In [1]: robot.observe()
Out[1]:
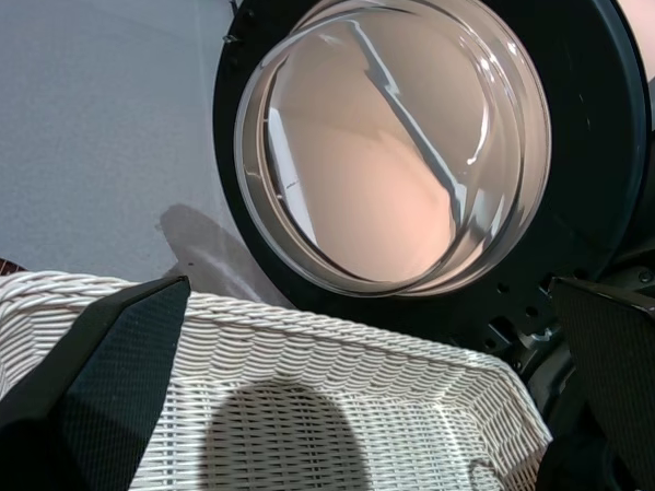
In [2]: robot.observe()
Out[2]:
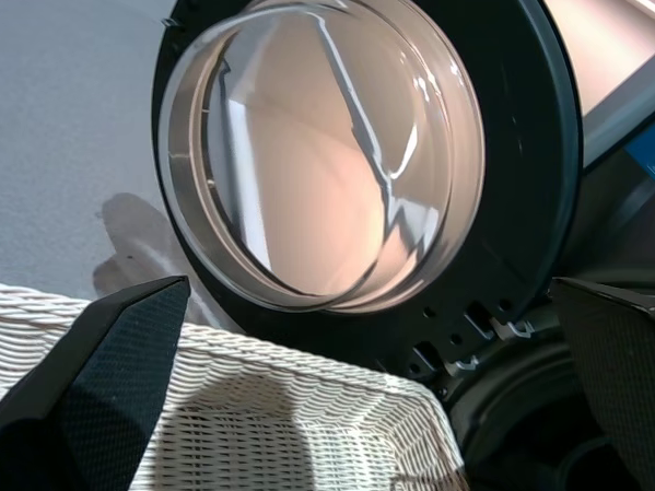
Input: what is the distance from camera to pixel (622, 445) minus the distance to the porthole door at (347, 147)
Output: Approximately -24.7 cm
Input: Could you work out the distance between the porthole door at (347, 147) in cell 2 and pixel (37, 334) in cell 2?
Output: Approximately 23.4 cm
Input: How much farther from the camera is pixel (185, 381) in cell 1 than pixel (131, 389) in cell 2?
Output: 17.1 cm
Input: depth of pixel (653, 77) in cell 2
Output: Approximately 28.9 cm
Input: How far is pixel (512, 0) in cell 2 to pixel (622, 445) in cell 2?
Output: Approximately 26.5 cm
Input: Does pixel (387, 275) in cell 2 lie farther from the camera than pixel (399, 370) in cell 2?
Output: No
